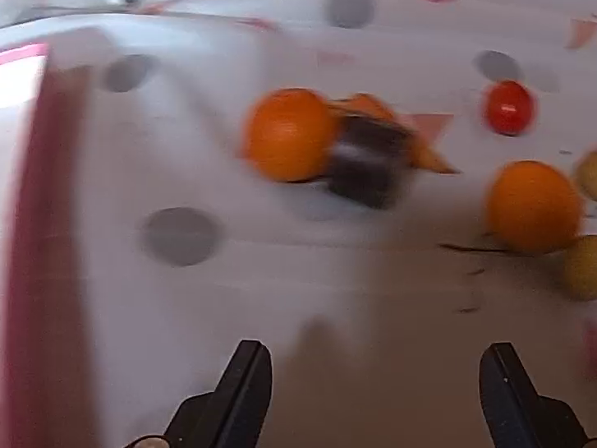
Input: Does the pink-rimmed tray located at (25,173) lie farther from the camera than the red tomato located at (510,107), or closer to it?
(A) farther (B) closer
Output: B
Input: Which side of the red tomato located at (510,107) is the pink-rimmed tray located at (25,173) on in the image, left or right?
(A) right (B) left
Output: B
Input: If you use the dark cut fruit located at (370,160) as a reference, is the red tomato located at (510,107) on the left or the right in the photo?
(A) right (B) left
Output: A
